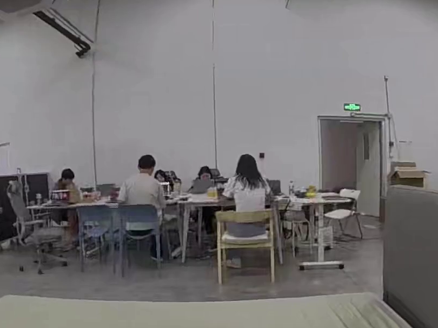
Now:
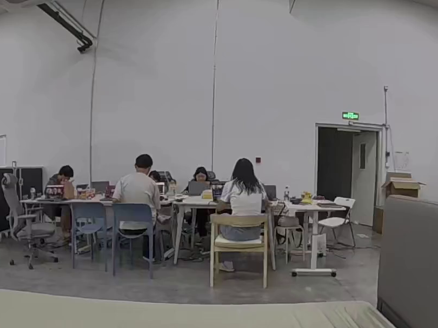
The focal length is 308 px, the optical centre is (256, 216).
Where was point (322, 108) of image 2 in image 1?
[323, 101]
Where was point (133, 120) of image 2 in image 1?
[135, 122]
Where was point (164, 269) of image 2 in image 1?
[173, 268]
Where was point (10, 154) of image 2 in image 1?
[14, 162]
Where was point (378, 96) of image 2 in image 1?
[379, 87]
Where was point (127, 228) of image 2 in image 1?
[134, 229]
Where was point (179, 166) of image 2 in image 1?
[183, 166]
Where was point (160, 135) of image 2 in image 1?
[163, 136]
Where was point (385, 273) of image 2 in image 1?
[390, 264]
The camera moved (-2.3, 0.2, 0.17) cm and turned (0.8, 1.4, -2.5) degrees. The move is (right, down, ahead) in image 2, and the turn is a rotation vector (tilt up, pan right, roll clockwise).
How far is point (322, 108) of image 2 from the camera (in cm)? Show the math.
Match in image 1: (323, 101)
Lens distortion: too large to triangulate
Depth ≈ 595.3 cm
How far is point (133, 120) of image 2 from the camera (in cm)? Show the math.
Match in image 1: (135, 122)
Lens distortion: too large to triangulate
Depth ≈ 567.6 cm
